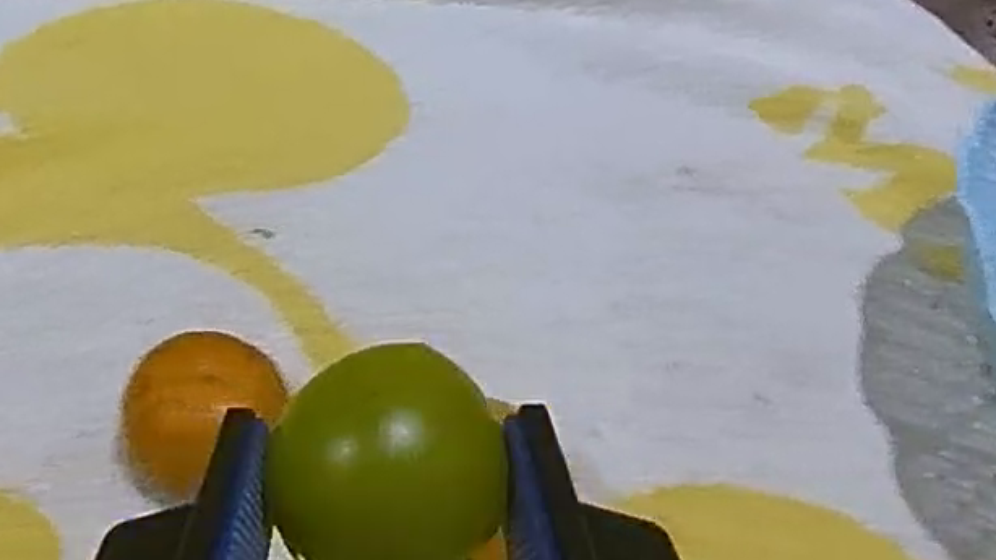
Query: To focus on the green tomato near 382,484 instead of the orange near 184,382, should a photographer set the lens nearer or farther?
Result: nearer
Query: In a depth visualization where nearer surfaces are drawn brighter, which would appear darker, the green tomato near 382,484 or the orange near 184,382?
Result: the orange
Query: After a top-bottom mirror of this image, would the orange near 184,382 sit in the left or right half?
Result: left
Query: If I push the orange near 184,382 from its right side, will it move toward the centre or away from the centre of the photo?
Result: away from the centre
